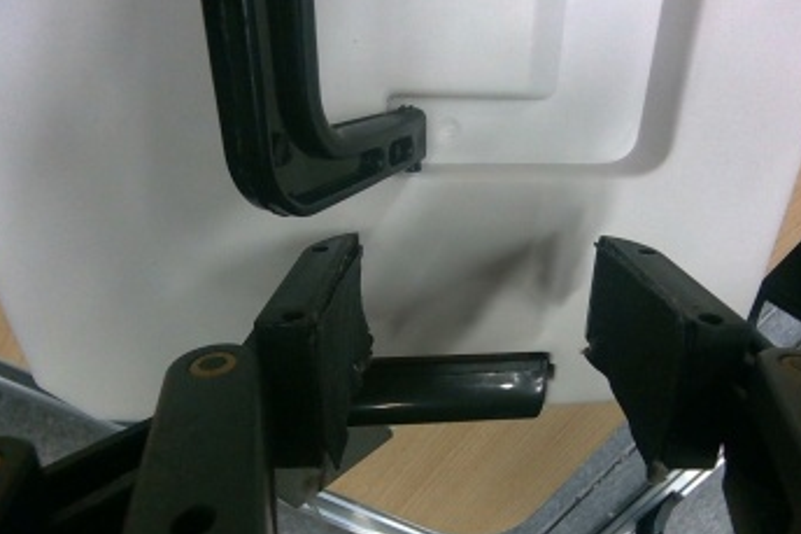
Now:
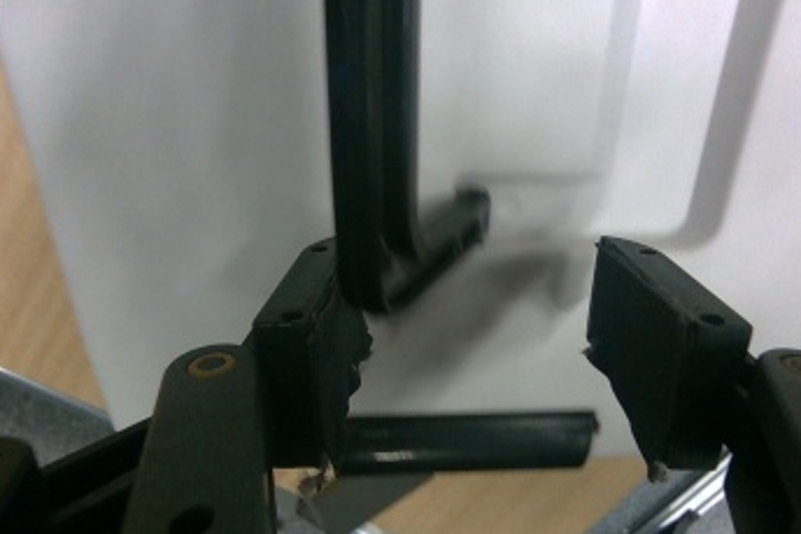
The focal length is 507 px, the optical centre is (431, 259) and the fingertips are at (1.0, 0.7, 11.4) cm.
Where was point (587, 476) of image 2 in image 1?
[553, 422]
